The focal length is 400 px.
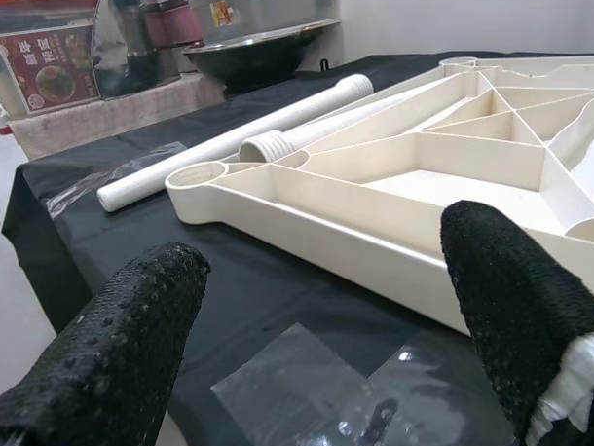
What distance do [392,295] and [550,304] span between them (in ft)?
0.512

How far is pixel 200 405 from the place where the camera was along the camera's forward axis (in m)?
0.186

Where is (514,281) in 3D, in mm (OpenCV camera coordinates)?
(39, 10, 69)

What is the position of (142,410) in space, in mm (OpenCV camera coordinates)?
(-27, 33, 68)

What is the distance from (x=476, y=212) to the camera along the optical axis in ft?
0.293

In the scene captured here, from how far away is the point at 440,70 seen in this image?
534mm

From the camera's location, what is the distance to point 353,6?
97.1 centimetres

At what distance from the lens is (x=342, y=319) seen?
217 mm

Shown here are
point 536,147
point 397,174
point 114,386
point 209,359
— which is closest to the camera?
point 114,386

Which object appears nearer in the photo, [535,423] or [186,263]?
[535,423]

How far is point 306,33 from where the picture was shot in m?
0.921

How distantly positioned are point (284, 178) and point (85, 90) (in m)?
0.935

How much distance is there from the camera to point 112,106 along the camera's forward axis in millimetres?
1024

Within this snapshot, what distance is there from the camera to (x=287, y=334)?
21.5 centimetres

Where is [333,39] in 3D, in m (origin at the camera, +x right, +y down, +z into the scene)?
(0.096, -0.491, 1.030)

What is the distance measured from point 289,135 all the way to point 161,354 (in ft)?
1.028

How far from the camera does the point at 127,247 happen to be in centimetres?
32.4

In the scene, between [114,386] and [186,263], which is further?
[186,263]

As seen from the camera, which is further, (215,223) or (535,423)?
(215,223)

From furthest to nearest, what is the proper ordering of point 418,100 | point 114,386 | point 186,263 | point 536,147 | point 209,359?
point 418,100 → point 536,147 → point 209,359 → point 186,263 → point 114,386

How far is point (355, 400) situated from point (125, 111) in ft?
3.505

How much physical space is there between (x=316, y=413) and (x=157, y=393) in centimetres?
11.6

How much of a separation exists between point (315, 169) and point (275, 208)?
7.8 centimetres
